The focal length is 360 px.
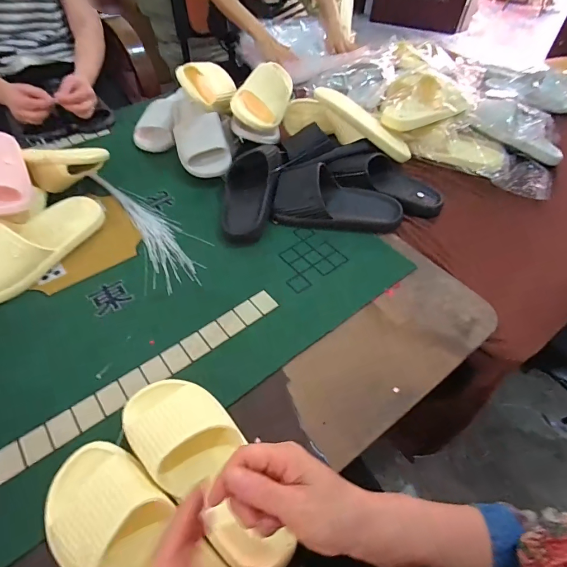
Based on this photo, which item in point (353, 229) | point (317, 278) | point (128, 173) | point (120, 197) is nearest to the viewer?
point (317, 278)

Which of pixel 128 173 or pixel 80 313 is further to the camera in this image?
pixel 128 173

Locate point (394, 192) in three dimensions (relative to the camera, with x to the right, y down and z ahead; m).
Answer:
(0.226, -0.186, 0.733)

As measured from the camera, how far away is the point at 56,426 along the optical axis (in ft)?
1.466

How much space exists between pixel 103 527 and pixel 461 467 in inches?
34.42

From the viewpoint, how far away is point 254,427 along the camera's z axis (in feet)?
1.469

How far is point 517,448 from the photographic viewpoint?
38.47 inches

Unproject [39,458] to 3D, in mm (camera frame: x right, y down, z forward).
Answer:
(-287, 206, 423)

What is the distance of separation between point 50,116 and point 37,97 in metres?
0.061

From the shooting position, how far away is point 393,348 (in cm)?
50.8

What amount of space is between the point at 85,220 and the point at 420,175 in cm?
70.9

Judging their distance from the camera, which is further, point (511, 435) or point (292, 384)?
point (511, 435)

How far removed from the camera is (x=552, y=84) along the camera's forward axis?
103.3cm

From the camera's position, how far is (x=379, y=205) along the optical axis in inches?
26.36

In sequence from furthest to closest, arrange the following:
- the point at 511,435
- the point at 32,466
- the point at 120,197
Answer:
the point at 511,435 → the point at 120,197 → the point at 32,466

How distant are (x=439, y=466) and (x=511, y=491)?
0.706 feet

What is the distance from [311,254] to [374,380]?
0.240m

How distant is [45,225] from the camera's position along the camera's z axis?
2.118 ft

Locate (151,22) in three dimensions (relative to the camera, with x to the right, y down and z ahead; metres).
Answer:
(-0.708, -1.406, 1.936)

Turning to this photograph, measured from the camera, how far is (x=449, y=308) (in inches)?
21.84

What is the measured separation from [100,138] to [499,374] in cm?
99.1

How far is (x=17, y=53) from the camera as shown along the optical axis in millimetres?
964

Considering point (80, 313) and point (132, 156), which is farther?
point (132, 156)
